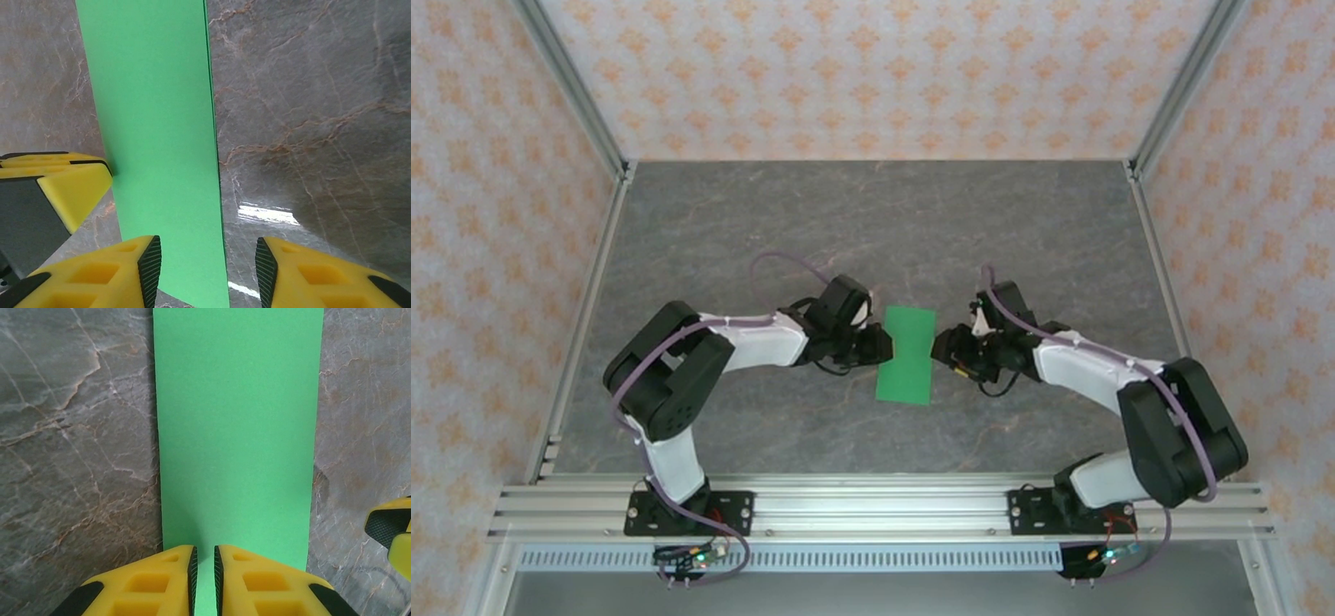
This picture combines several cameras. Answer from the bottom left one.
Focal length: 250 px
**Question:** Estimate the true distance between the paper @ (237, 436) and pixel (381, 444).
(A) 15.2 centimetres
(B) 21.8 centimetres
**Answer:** (A) 15.2 centimetres

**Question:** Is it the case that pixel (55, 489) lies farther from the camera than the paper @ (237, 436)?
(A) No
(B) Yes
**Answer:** (A) No

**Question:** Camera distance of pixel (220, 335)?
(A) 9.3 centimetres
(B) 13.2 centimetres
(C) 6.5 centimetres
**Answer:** (A) 9.3 centimetres

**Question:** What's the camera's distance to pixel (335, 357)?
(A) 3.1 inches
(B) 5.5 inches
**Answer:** (B) 5.5 inches

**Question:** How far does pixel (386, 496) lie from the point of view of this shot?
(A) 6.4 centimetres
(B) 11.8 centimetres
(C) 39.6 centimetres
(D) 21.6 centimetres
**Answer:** (D) 21.6 centimetres

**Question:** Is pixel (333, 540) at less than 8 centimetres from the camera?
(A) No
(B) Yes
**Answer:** (A) No

